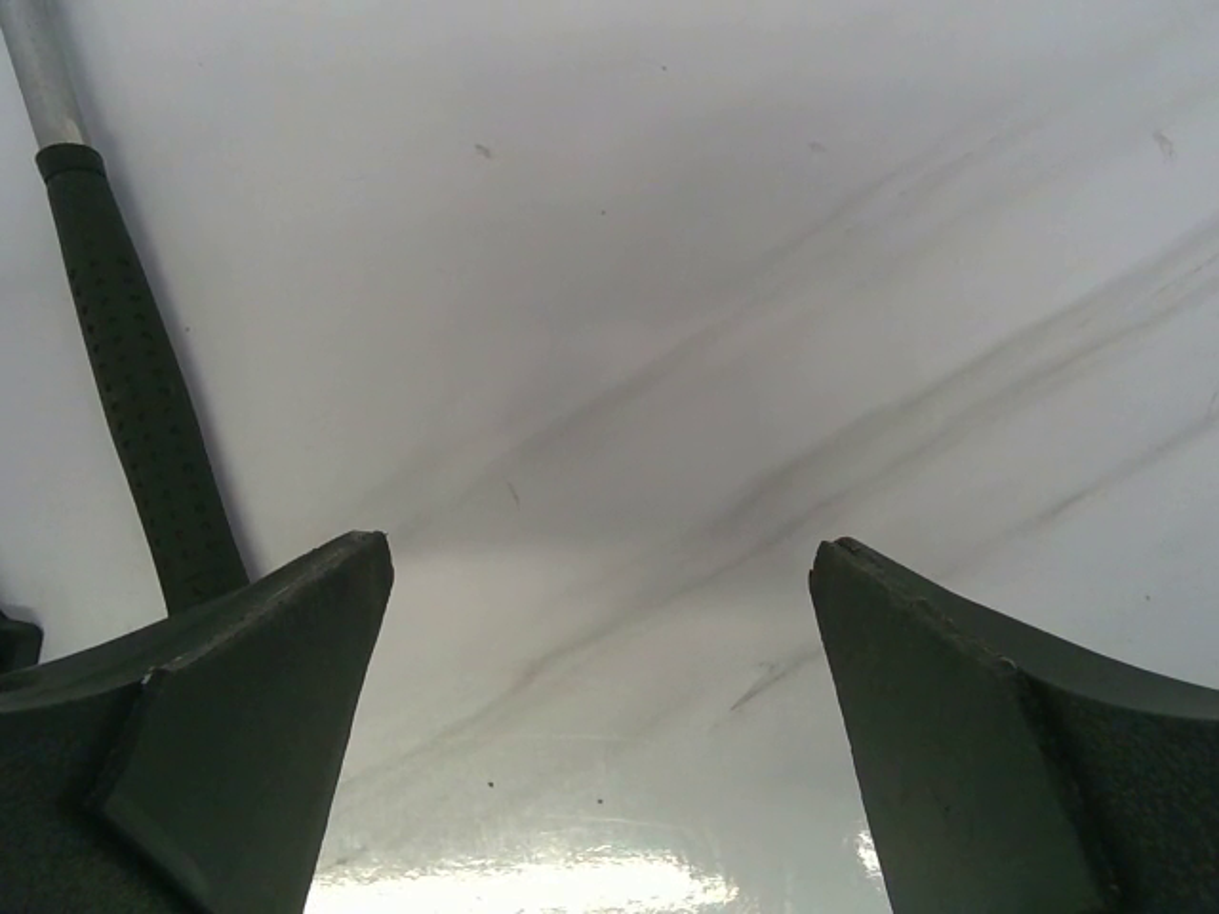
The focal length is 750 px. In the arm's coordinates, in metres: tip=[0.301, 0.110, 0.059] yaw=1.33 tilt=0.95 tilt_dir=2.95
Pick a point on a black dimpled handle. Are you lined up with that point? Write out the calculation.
Black dimpled handle: pixel (145, 398)
Spot straight below the gripper: (605, 544)
Error right in the picture ≈ -0.116 m
Error up in the picture ≈ 0.037 m
Picture right, in the arm's axes = (cos(yaw), sin(yaw)) = (cos(1.33), sin(1.33)) = (0.238, 0.971)
Picture up, in the arm's axes = (-sin(yaw), cos(yaw)) = (-0.971, 0.238)
Move = error right × picture right + error up × picture up = -0.116 × (0.238, 0.971) + 0.037 × (-0.971, 0.238) = (-0.064, -0.104) m
Goal = tip + move = (0.301, 0.110) + (-0.064, -0.104) = (0.237, 0.006) m
Length of the move = √((-0.064)² + (-0.104)²) = 0.122 m
Lined up (within 0.02 m)? 0.122 ≥ 0.02, so no
